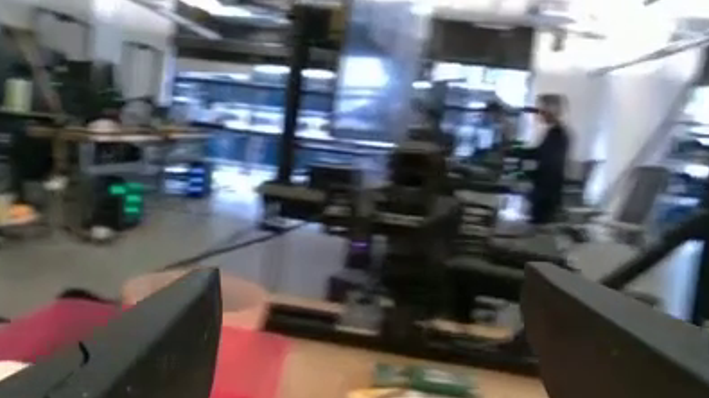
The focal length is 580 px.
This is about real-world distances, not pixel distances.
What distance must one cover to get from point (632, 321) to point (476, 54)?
5081 mm

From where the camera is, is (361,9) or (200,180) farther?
(200,180)

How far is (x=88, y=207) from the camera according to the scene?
4414 mm

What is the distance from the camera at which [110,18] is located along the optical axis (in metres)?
5.18

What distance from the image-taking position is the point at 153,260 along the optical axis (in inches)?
155.16

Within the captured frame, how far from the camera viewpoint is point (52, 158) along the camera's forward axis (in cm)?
430.9

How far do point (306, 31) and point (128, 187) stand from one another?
151.57 inches

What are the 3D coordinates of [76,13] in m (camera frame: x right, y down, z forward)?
(-2.551, -1.701, 5.085)

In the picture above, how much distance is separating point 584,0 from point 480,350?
4802 millimetres

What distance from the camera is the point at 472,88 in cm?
493.4

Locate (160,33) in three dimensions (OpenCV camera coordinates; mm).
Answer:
(-1834, -1566, 5316)

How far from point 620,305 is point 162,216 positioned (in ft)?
17.75

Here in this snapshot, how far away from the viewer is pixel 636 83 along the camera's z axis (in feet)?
16.03

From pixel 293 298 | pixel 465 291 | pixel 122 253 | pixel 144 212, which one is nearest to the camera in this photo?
pixel 293 298

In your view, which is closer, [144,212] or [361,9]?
[361,9]

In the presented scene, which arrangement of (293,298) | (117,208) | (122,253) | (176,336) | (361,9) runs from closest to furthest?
(176,336) < (293,298) < (361,9) < (122,253) < (117,208)

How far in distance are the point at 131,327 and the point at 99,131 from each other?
15.788 ft

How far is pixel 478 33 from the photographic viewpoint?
489.3 cm

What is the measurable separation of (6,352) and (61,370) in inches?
21.44

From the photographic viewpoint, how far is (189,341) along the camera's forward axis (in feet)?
0.28

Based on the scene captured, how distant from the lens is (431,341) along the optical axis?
784 millimetres

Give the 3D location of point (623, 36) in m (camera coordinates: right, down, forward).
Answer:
(2.195, -1.335, 4.870)

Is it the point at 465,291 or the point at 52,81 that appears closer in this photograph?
the point at 465,291
